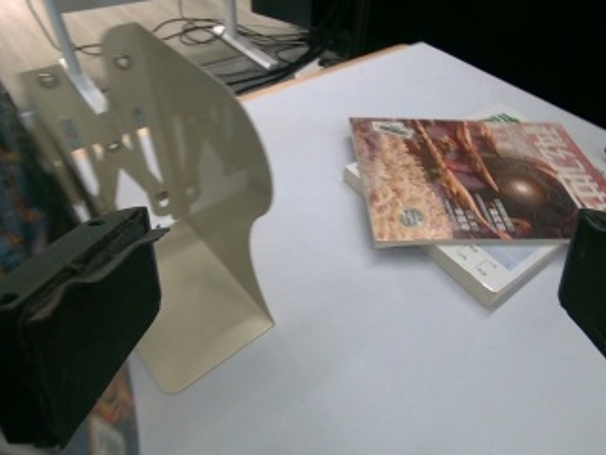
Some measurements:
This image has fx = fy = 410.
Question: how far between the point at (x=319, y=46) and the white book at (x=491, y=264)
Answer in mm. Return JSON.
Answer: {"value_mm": 2011}

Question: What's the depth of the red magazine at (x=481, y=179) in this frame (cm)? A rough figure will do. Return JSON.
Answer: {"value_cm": 40}

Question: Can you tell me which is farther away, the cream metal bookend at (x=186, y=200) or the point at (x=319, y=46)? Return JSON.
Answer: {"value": "point at (x=319, y=46)"}

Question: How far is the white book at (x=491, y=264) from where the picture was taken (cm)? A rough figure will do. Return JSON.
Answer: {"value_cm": 33}

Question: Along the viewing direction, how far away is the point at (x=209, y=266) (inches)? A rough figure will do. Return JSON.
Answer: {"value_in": 13}

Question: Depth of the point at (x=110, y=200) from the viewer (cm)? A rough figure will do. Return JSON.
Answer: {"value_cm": 32}

